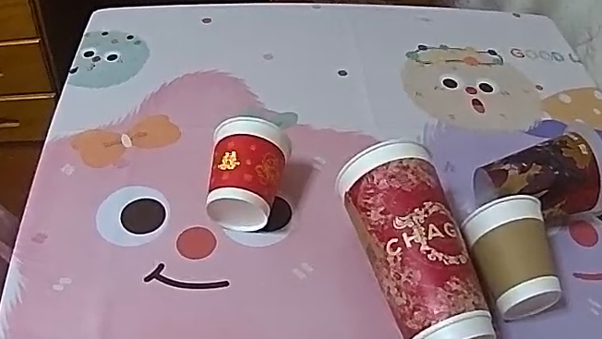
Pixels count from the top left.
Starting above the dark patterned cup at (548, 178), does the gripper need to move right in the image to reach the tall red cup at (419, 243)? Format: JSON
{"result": "no"}

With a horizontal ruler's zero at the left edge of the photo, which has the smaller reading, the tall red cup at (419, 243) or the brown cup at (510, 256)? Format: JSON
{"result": "the tall red cup"}

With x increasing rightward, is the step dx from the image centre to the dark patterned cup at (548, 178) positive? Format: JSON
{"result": "yes"}

